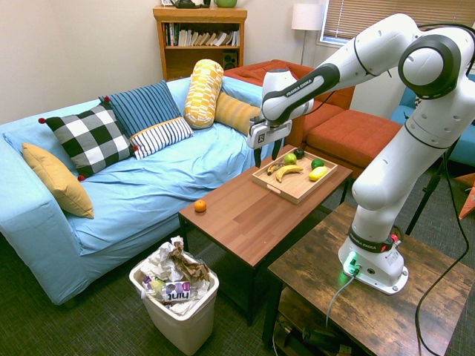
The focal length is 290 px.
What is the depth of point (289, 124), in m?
1.080
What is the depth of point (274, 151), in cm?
113.1
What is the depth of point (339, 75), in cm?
71.7
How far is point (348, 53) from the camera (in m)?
0.700
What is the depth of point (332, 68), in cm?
71.3
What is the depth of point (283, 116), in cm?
83.7
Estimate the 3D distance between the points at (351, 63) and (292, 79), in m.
0.235
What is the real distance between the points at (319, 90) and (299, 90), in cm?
5.5
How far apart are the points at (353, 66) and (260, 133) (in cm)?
38.0
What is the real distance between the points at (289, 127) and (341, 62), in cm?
39.8
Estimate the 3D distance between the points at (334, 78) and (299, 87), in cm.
9.2
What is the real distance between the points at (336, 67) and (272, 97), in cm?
18.9
